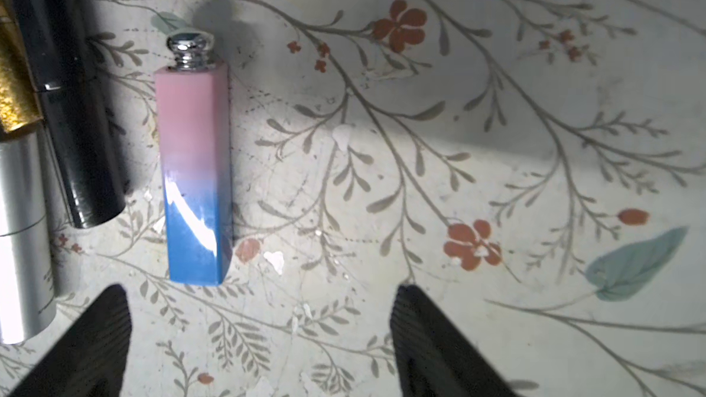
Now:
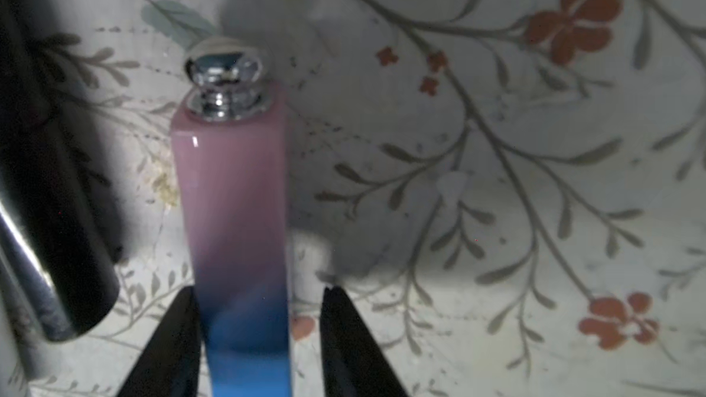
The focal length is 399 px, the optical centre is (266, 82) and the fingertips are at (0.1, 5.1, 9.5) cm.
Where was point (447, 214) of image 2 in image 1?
[341, 156]
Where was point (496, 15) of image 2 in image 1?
[355, 21]
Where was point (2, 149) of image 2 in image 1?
[65, 89]
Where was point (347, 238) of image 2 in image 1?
[278, 175]
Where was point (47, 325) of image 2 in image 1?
[77, 215]
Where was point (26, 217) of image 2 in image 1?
[73, 139]
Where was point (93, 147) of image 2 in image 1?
[116, 107]
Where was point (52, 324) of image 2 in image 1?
[80, 213]
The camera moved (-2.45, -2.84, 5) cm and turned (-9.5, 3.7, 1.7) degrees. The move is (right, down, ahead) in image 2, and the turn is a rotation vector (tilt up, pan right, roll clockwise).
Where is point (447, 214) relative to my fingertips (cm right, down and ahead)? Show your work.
Match in image 1: (341, 156)
Lens distortion: small
Without the rotation = (341, 156) rotated by (9.5, -3.7, -1.7) degrees = (315, 87)
Disparity in x = 315 - 447 = -132 px
Pixels from centre = 315 - 266 = 49 px
Depth = (focal length · move right - pixels from centre · move ahead) / disparity = (399 · (-2.45) - 49 · 5) / (-132) = (-977.55 - 245) / (-132) = -1222.55 / (-132) = 9.3 cm
Right of the camera ≈ 4.2 cm
Down from the camera ≈ 2.9 cm
Offset = (right, down, depth) - fingertips = (4.2, 2.9, 9.3) - (0.1, 5.1, 9.5) = (4.1, -2.2, -0.2) cm
Is that point where the fingertips would close? no
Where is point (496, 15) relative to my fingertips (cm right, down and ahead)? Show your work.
Match in image 1: (355, 21)
Lens distortion: small
Without the rotation = (355, 21) rotated by (9.5, -3.7, -1.7) degrees = (328, -50)
Disparity in x = 328 - 496 = -168 px
Pixels from centre = 328 - 266 = 62 px
Depth = (focal length · move right - pixels from centre · move ahead) / disparity = (399 · (-2.45) - 62 · 5) / (-168) = (-977.55 - 310) / (-168) = -1287.55 / (-168) = 7.7 cm
Right of the camera = (x - centre x) · depth / focal length = (496 - 266) · 7.7 / 399 = 4.4 cm
Down from the camera = (y - centre y) · depth / focal length = (15 - 82) · 7.7 / 399 = -1.3 cm
Offset = (right, down, depth) - fingertips = (4.4, -1.3, 7.7) - (0.1, 5.1, 9.5) = (4.3, -6.4, -1.8) cm
Is that point where the fingertips would close? no
